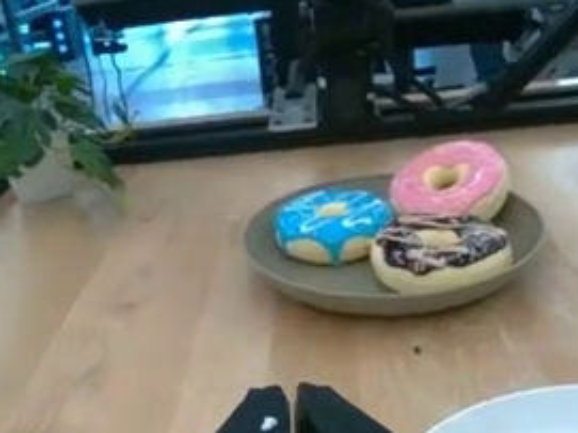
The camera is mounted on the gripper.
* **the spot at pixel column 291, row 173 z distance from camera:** 681 millimetres
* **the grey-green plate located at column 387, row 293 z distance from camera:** 445 millimetres
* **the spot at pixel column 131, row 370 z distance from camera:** 396 millimetres
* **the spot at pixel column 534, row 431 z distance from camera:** 310 millimetres
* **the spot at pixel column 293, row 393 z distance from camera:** 364 millimetres
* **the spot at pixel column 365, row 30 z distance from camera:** 700 millimetres
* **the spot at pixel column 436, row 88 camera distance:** 802 millimetres
